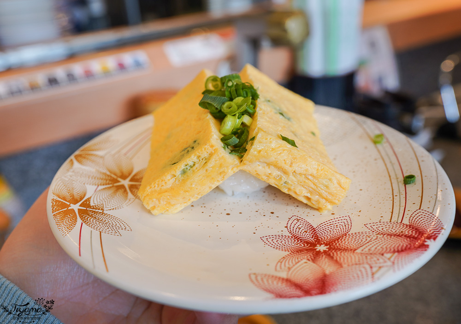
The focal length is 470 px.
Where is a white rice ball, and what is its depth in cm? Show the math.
Position in the image: (241, 183)
Endpoints: (218, 186), (268, 183)
Size in pixels = sqrt((268 - 218)**2 + (186 - 183)**2) = 50 px
Actual size ~ 2.0 cm
Distance from the camera = focal length * actual size / size in pixels = 470 * 2.0 / 50 = 18.8 cm
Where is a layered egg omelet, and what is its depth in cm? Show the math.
Position in the image: (262, 159)
Endpoints: (151, 149), (325, 149)
Size in pixels = 325 - 151 = 174 px
Actual size ~ 6.5 cm
Distance from the camera = focal length * actual size / size in pixels = 470 * 6.5 / 174 = 17.6 cm
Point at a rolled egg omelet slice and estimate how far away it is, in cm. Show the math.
Position in the image: (286, 157)
Endpoints: (245, 66), (327, 210)
Size in pixels = sqrt((327 - 245)**2 + (210 - 66)**2) = 166 px
Actual size ~ 6.2 cm
Distance from the camera = focal length * actual size / size in pixels = 470 * 6.2 / 166 = 17.6 cm
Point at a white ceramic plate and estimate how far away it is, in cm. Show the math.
Position in the image: (255, 225)
Endpoints: (53, 231), (451, 220)
Size in pixels = sqrt((451 - 53)**2 + (231 - 220)**2) = 398 px
Actual size ~ 13.8 cm
Distance from the camera = focal length * actual size / size in pixels = 470 * 13.8 / 398 = 16.3 cm
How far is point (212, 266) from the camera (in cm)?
15.2
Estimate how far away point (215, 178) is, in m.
0.17
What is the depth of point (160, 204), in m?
0.18
